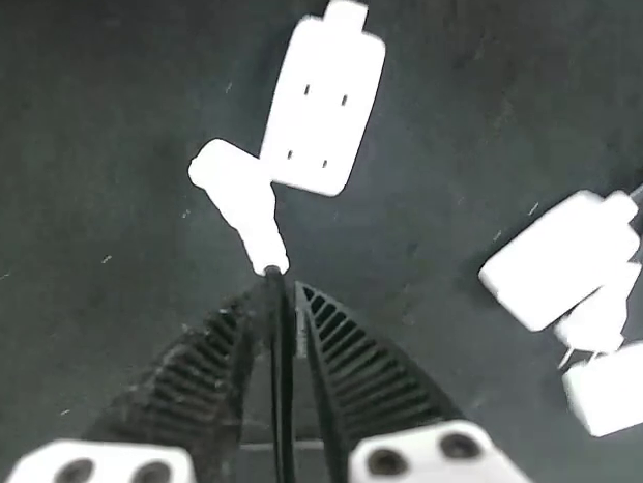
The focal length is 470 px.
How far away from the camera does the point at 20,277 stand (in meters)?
0.188

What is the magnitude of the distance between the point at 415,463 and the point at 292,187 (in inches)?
4.79

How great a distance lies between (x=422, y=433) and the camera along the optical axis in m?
0.079

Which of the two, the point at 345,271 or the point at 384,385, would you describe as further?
the point at 345,271

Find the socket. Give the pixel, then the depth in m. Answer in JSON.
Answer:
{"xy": [324, 98], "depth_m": 0.151}

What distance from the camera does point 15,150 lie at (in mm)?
165

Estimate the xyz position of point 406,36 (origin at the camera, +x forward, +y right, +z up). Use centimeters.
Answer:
(15.5, 2.8, 6.7)

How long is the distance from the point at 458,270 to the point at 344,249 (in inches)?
1.98

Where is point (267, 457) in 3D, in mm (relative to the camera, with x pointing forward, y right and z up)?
(245, -28, -112)

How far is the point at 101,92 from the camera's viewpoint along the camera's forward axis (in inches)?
6.21

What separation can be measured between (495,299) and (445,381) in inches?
2.04

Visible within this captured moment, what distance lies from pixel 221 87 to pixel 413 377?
0.115 metres

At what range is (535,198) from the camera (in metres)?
0.187

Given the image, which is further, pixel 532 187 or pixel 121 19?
pixel 532 187

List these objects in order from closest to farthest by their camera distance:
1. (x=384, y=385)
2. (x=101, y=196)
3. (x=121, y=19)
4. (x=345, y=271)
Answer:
1. (x=384, y=385)
2. (x=121, y=19)
3. (x=101, y=196)
4. (x=345, y=271)

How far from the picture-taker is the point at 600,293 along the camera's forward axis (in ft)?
0.673

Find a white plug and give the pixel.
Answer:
(236, 196)

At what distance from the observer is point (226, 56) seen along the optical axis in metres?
0.155

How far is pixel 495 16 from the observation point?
0.505 ft
